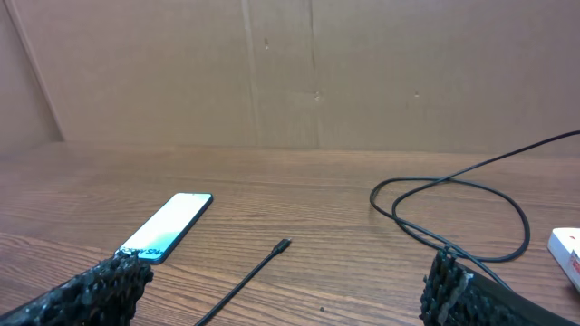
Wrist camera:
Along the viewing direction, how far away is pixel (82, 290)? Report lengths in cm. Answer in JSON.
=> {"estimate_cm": 6.8}
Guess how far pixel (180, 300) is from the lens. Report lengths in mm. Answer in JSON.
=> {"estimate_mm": 319}
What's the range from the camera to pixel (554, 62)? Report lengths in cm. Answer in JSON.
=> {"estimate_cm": 46.4}
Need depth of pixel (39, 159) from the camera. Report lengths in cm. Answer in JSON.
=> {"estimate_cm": 79.8}
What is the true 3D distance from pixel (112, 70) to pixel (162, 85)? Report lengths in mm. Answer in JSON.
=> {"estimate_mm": 157}
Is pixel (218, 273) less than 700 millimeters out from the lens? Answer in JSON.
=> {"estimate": true}
